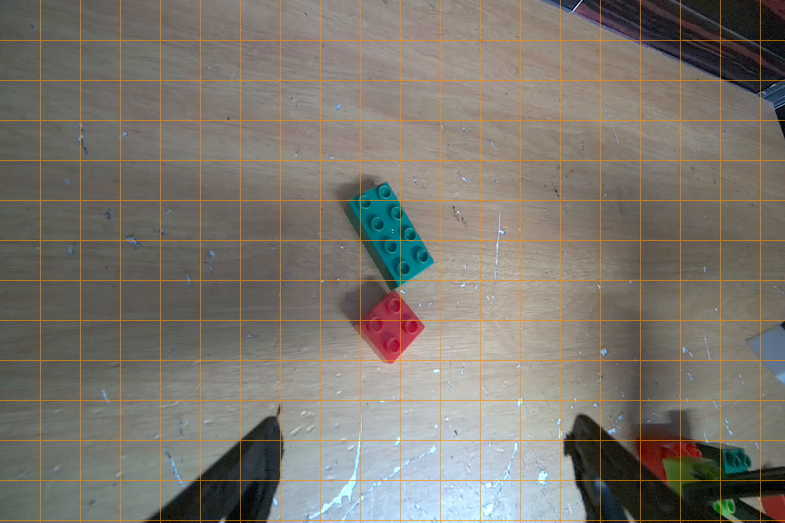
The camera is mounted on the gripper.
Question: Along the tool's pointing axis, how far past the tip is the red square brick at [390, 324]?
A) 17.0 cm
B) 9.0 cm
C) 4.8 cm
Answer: B

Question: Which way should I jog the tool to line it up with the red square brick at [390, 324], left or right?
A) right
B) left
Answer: B

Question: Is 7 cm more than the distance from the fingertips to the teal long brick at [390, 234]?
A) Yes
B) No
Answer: B

